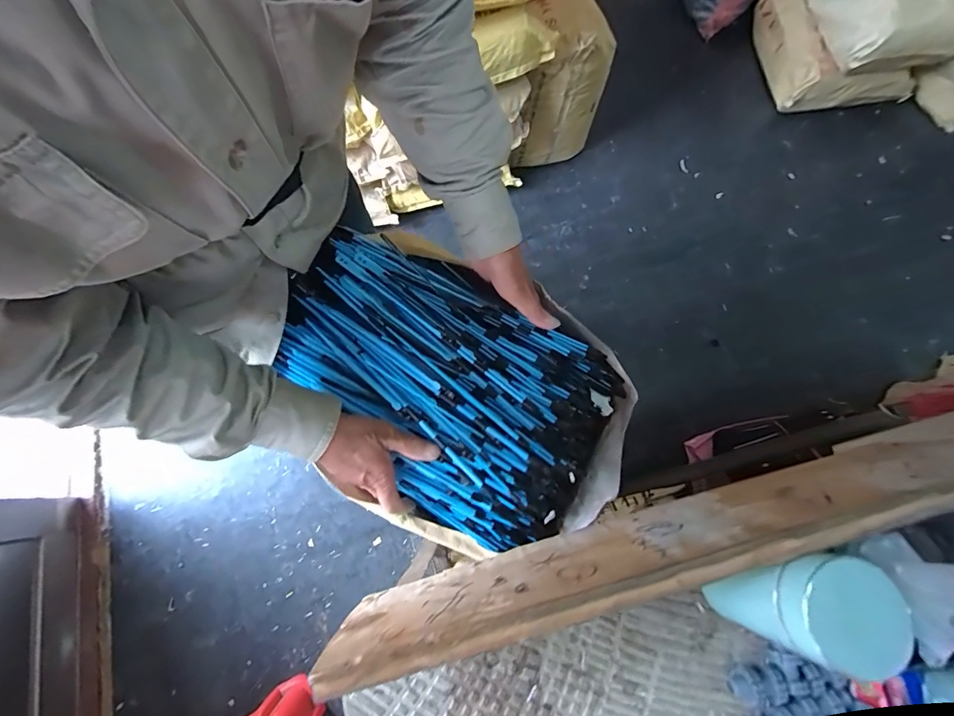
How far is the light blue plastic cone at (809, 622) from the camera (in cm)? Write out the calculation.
Edge pixels: (720, 580), (903, 670)
Actual size ≈ 14.1 cm
Size in pixels = √((903 − 720)² + (670 − 580)²) = 204 px
Focal length ≈ 420 px
Distance from the camera = focal length × actual size ÷ size in pixels = 420 × 14.1 ÷ 204 = 29.0 cm
